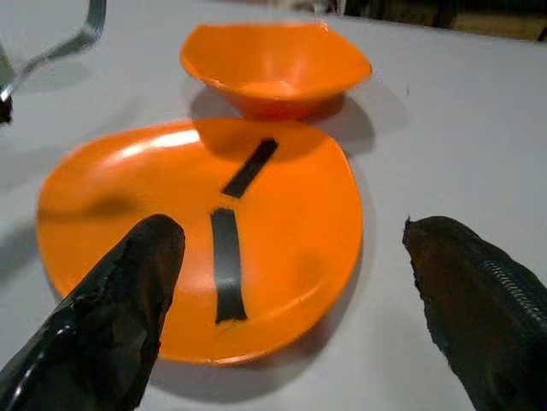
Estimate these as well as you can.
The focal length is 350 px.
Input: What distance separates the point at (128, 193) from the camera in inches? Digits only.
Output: 10.5
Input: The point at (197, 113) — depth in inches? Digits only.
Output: 14.2
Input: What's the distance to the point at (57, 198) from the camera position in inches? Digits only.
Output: 9.6
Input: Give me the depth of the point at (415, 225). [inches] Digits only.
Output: 3.8
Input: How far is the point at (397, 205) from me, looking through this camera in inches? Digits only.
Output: 10.6
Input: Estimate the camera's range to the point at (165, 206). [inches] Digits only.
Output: 10.2
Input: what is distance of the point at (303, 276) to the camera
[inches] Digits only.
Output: 8.3
